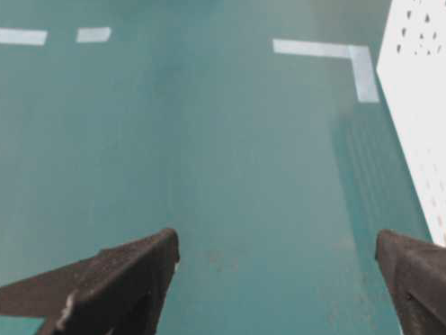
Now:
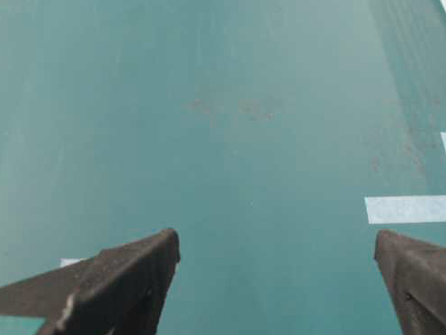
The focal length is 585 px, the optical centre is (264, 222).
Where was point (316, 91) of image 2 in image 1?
[278, 237]
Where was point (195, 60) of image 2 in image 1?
[165, 205]
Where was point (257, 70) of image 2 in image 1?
[223, 215]
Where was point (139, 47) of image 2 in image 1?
[113, 191]
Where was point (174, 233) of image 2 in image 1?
on the gripper
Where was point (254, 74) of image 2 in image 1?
[221, 219]
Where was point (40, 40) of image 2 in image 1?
[17, 185]
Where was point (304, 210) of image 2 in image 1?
out of view
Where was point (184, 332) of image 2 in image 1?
out of view
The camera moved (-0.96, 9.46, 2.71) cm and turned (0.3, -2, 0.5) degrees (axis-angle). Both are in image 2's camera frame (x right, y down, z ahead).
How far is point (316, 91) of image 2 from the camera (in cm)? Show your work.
Match in image 1: (278, 237)
Lens distortion: small
With the camera's turn undone = (278, 237) rotated by (-0.3, 2, -0.5) degrees = (299, 240)
Shift in y = 240 - 91 = 149 px
Pixels from centre = 240 - 222 = 18 px
Depth = (focal length × move down - pixels from centre × move ahead) / shift = (585 × 9.46 - 18 × 2.71) / 149 = (5534.1 - 48.78) / 149 = 5485.32 / 149 = 36.8 cm
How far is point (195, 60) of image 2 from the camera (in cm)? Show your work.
Match in image 1: (165, 205)
Lens distortion: small
With the camera's turn undone = (165, 205) rotated by (-0.3, 2, -0.5) degrees = (186, 209)
Shift in y = 209 - 60 = 149 px
Pixels from centre = 209 - 222 = -13 px
Depth = (focal length × move down - pixels from centre × move ahead) / shift = (585 × 9.46 - (-13) × 2.71) / 149 = (5534.1 - (-35.23)) / 149 = 5569.33 / 149 = 37.4 cm
